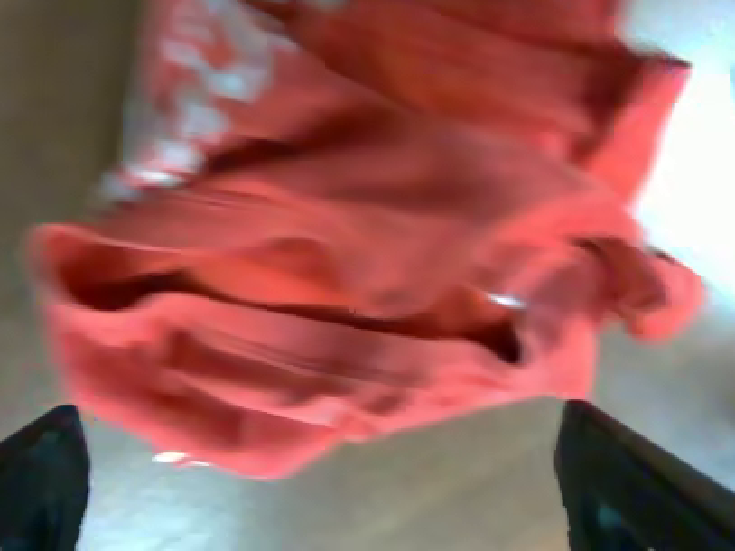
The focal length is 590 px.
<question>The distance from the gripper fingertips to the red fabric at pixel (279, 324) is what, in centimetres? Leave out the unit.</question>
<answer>12.3</answer>
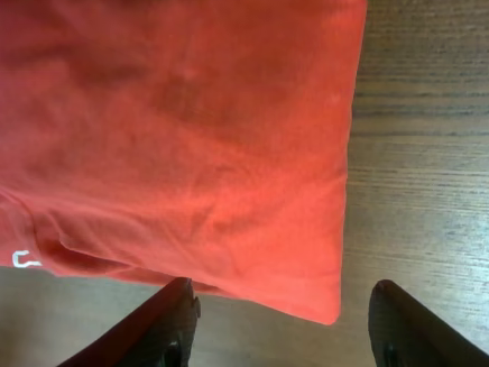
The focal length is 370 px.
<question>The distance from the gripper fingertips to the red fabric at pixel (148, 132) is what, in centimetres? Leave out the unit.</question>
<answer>11.3</answer>
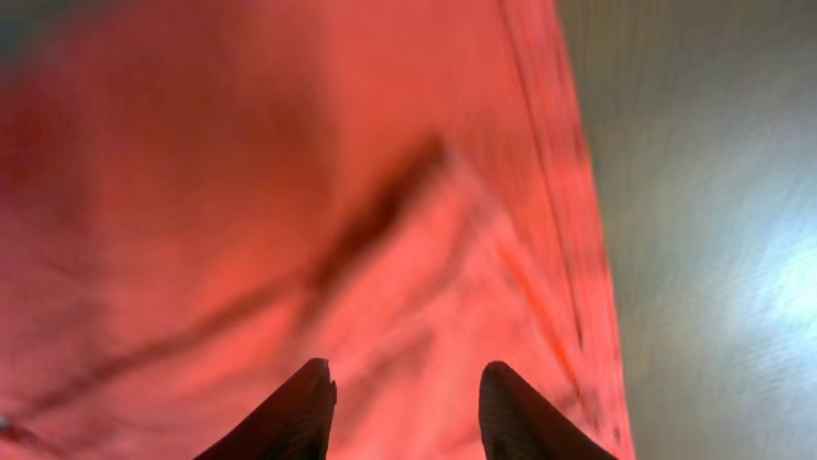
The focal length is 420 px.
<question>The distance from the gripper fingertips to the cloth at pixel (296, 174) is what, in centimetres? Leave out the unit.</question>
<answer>16.0</answer>
